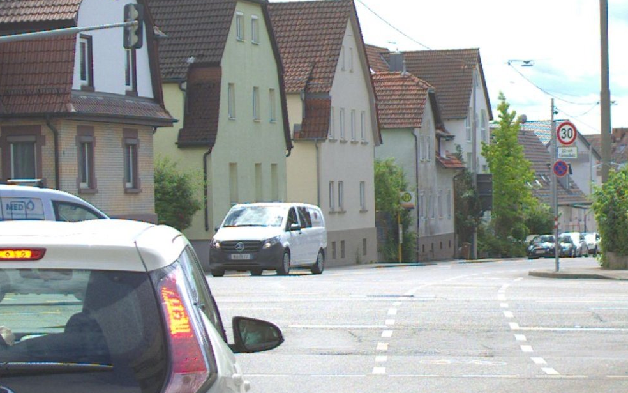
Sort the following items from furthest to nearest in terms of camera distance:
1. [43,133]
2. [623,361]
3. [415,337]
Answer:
1. [43,133]
2. [415,337]
3. [623,361]

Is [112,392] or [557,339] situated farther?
[557,339]

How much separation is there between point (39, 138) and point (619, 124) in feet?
56.0

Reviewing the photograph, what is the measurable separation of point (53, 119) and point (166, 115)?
6.23 m

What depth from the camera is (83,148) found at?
64188mm

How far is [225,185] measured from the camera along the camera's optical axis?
252 feet

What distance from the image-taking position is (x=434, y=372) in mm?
21114

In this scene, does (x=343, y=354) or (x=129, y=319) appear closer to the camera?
(x=129, y=319)

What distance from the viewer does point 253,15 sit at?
7976 cm

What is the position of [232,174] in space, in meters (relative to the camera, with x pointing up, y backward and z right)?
(0.75, -76.93, -2.87)

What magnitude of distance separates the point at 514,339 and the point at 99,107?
3873 cm

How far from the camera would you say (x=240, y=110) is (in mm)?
78047

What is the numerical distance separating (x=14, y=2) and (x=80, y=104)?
430cm

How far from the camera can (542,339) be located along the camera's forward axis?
26.5 meters

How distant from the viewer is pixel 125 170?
67376 millimetres

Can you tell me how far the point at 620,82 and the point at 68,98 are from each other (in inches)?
632

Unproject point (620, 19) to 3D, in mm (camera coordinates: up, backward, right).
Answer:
(4781, -59668, 8330)

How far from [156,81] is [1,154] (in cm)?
731

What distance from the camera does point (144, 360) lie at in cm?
680

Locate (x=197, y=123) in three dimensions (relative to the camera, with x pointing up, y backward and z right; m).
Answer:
(2.56, -77.19, -4.11)

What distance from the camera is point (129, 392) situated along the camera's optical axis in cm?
685

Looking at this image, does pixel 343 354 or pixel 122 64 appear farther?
pixel 122 64

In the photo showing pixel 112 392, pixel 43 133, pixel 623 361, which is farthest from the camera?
pixel 43 133
